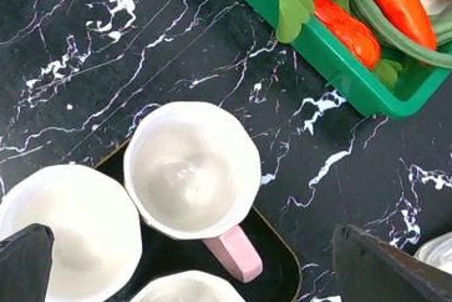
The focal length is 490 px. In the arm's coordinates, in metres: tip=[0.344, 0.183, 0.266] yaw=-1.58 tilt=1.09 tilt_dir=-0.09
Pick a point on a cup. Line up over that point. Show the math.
Cup: at (192, 161)
Spot straight below the gripper: (148, 266)
Offset right in the picture: about 0.024 m
Offset up in the picture: about 0.067 m
Picture right, in the arm's axes = (cos(yaw), sin(yaw)) = (cos(-1.58), sin(-1.58)) = (-0.009, -1.000)
Picture up, in the arm's axes = (-sin(yaw), cos(yaw)) = (1.000, -0.009)
Move = offset right * picture right + offset up * picture up = 0.024 * (-0.009, -1.000) + 0.067 * (1.000, -0.009) = (0.067, -0.025) m
Goal = tip + move = (0.344, 0.183) + (0.067, -0.025) = (0.411, 0.158) m
Distance to move = sqrt(0.067^2 + (-0.025)^2) = 0.072 m
Already lined up (within 0.02 m)? 0.072 >= 0.02, so no
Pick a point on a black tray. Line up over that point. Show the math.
Black tray: at (270, 295)
Spot straight below the gripper: (148, 266)
Offset right in the picture: about 0.100 m
Offset up in the picture: about -0.023 m
Picture right, in the arm's axes = (cos(yaw), sin(yaw)) = (cos(-1.58), sin(-1.58)) = (-0.009, -1.000)
Picture up, in the arm's axes = (-sin(yaw), cos(yaw)) = (1.000, -0.009)
Move = offset right * picture right + offset up * picture up = 0.100 * (-0.009, -1.000) + (-0.023) * (1.000, -0.009) = (-0.024, -0.100) m
Goal = tip + move = (0.344, 0.183) + (-0.024, -0.100) = (0.320, 0.083) m
Distance to move = sqrt((-0.024)^2 + (-0.100)^2) = 0.103 m
Already lined up (within 0.02 m)? 0.103 >= 0.02, so no
